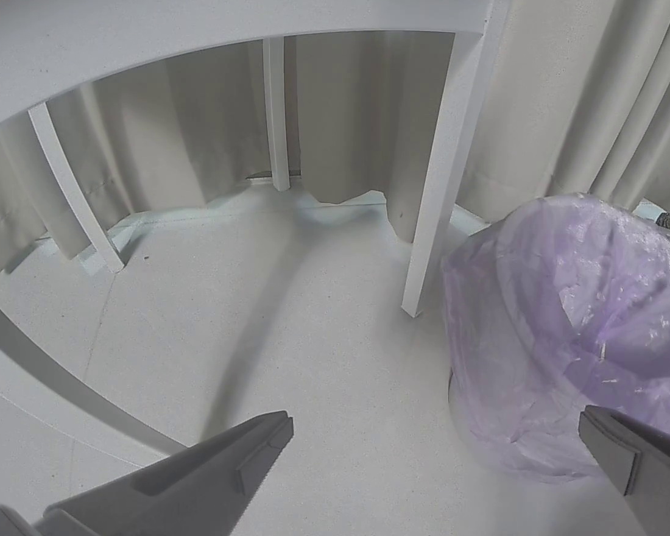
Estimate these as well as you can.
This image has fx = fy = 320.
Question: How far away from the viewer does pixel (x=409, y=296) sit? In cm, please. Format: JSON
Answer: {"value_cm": 41.6}

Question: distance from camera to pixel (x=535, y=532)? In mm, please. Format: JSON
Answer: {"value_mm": 231}

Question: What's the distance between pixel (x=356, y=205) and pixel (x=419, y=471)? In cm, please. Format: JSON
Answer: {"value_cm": 45.6}

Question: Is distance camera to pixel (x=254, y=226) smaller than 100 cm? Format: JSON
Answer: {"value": true}

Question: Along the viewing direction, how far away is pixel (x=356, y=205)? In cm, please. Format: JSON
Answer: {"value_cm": 59.8}

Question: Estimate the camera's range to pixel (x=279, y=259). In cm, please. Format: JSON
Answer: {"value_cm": 51.1}

